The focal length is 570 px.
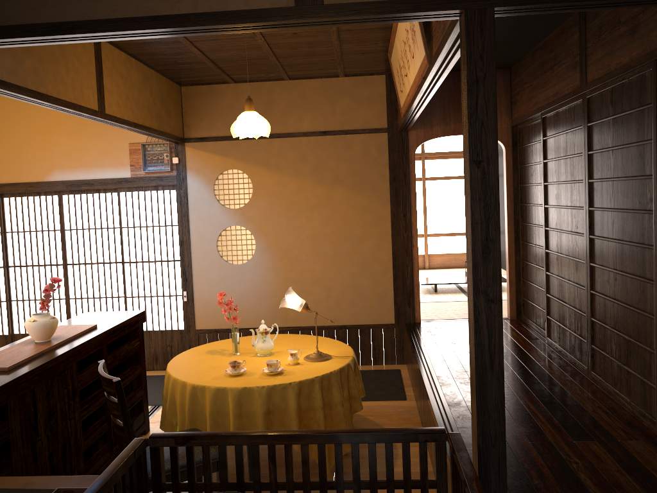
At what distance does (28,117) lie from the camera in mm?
6116

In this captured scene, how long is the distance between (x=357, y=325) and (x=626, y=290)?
10.0 ft

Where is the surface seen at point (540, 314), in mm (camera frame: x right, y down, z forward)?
(1987, 794, 5328)

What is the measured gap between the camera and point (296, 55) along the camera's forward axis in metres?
4.96

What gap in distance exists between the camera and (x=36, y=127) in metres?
6.12

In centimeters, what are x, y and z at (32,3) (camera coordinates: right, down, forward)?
(-110, -84, 211)

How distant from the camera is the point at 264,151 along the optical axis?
598 cm

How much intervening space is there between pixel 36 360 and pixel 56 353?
0.14 meters

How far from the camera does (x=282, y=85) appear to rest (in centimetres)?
593

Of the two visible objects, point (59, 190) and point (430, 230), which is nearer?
point (59, 190)

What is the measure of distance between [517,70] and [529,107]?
21.4 inches

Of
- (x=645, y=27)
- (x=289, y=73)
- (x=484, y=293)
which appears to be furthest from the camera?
(x=289, y=73)

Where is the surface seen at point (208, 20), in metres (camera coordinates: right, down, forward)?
(-0.43, -0.76, 2.06)

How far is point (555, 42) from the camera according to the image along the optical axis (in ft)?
14.6

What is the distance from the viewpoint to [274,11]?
2.05 meters

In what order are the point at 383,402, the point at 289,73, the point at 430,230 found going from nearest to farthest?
the point at 383,402 < the point at 289,73 < the point at 430,230

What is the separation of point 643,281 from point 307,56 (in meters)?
3.22

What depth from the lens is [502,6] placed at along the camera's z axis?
2.00 meters

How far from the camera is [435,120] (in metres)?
5.85

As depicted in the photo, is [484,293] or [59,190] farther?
[59,190]

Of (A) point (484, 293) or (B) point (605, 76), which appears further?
(B) point (605, 76)

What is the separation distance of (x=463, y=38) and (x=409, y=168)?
3.87 metres

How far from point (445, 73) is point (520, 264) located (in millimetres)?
3340
